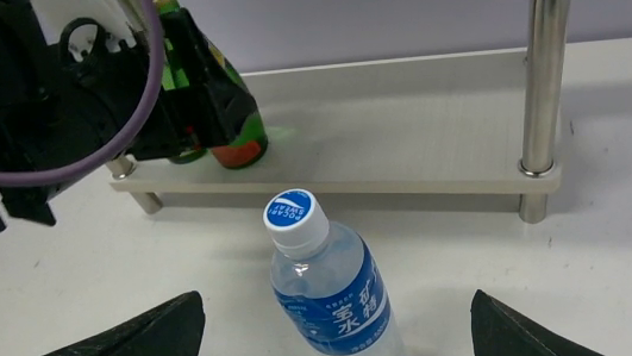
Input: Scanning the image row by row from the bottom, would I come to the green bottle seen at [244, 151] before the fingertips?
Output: No.
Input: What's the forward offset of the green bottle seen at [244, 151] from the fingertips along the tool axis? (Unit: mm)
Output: 308
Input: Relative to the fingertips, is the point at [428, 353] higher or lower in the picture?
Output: Lower.
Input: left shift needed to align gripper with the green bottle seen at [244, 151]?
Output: Yes.
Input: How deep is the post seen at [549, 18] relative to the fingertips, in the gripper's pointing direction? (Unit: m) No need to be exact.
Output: 0.22
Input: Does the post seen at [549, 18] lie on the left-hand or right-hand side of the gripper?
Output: right
